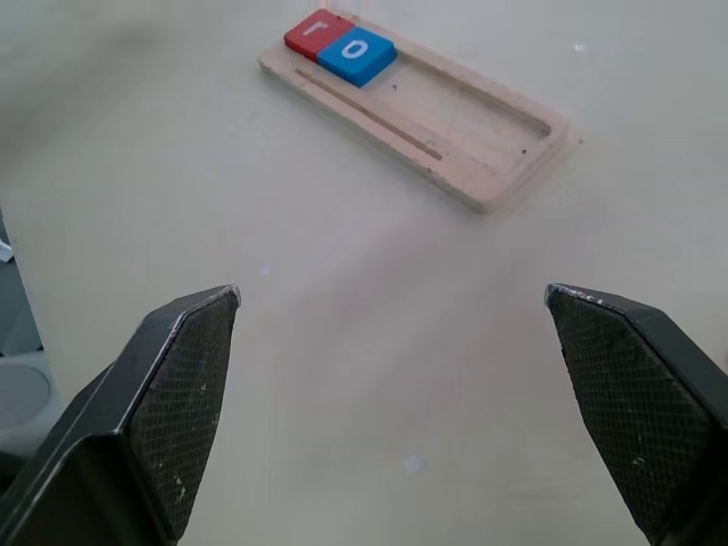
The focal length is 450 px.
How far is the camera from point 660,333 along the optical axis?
7.0 cm

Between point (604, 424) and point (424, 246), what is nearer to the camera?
point (604, 424)

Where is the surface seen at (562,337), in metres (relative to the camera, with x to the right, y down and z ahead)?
(0.044, 0.014, 0.096)

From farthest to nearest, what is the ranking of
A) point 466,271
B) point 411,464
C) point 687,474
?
1. point 466,271
2. point 411,464
3. point 687,474

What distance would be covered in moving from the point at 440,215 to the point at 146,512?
0.503ft

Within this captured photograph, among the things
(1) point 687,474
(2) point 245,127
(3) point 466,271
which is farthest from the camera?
(2) point 245,127

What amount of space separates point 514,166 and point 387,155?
5.8cm

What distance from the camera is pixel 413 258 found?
0.180m

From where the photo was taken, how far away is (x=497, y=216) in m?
0.183

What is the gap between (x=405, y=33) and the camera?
10.21 inches

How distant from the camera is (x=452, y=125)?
21.4cm

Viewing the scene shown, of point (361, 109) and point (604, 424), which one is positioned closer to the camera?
point (604, 424)

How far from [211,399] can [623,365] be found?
0.072 meters

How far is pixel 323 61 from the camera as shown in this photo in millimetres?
243

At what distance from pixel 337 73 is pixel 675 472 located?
23.0cm

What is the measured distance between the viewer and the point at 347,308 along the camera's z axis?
17.6 centimetres

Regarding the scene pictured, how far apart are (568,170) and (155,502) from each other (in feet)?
0.622

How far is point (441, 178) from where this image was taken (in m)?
0.193

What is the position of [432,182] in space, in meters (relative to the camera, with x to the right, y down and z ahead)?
(0.033, -0.040, 0.197)

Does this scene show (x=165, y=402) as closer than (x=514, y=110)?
Yes

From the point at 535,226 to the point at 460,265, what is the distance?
0.114 ft

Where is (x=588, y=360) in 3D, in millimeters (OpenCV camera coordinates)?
(44, 17, 85)

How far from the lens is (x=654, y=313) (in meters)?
0.075
